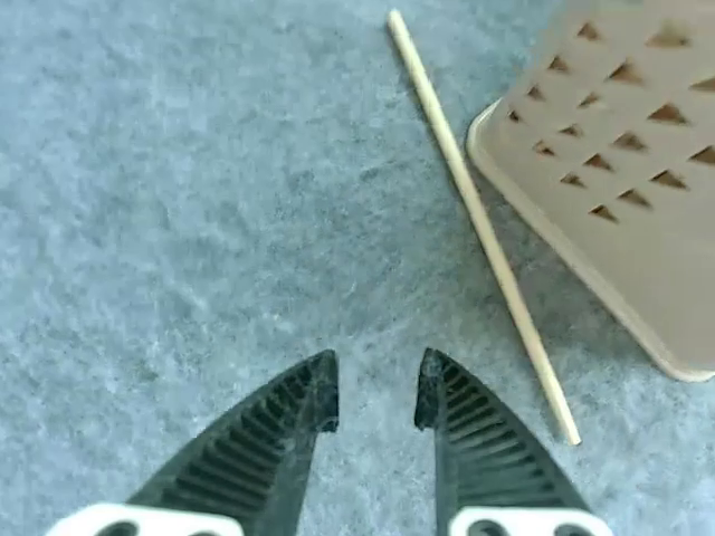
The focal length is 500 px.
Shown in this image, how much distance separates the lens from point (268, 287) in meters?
0.179

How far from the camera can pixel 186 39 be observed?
0.651 ft

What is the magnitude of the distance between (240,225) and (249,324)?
0.120 ft

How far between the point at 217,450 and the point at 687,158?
0.466ft

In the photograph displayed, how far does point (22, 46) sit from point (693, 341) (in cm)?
26.9

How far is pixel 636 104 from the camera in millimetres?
144

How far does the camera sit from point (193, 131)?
18.9 cm

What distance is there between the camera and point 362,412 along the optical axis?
6.94 inches

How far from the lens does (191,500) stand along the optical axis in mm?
79

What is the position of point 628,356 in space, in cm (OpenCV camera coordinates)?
(10.4, 3.6, 20.4)

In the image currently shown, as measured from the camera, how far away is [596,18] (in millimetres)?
138

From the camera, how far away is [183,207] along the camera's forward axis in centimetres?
18.1

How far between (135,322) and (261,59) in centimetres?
11.3

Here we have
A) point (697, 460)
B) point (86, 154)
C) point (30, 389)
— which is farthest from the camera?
point (697, 460)

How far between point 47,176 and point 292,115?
3.50 inches

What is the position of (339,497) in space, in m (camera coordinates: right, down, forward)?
(-0.011, 0.076, 0.168)

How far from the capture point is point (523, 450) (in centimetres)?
9.1

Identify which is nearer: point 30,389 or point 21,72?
point 30,389

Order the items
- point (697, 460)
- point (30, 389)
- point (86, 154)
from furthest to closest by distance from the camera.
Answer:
point (697, 460) > point (86, 154) > point (30, 389)

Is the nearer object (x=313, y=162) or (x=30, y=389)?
(x=30, y=389)

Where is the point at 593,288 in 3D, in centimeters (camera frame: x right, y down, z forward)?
(9.2, 0.8, 20.7)

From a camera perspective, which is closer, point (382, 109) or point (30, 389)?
point (30, 389)

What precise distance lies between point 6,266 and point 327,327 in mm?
106
